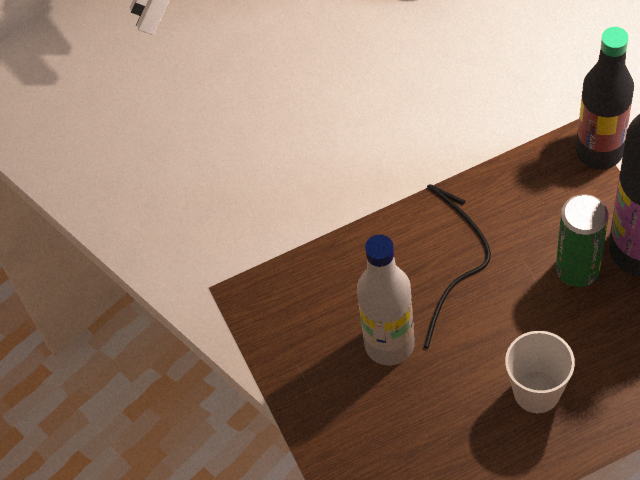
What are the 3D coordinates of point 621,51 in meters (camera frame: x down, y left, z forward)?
(-0.213, -0.341, 1.688)

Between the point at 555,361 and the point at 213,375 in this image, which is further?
the point at 213,375

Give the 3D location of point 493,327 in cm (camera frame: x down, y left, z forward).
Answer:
(10.4, -20.7, 177.4)

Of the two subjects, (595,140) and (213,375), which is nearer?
(595,140)

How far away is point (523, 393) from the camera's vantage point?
1660mm

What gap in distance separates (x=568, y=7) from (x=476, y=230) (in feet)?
1.22

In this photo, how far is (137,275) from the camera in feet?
6.08

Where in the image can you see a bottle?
(606,104)

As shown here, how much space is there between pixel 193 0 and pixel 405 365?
63.3 centimetres

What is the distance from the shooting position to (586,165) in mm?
1875

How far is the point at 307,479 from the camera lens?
66.89 inches

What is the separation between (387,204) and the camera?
187.3 cm

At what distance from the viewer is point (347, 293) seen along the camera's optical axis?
181.4 centimetres

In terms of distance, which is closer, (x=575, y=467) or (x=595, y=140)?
(x=575, y=467)

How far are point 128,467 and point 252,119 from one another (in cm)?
85.2

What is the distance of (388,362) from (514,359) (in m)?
0.15

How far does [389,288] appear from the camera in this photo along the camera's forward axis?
1621mm

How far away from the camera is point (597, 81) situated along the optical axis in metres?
1.74
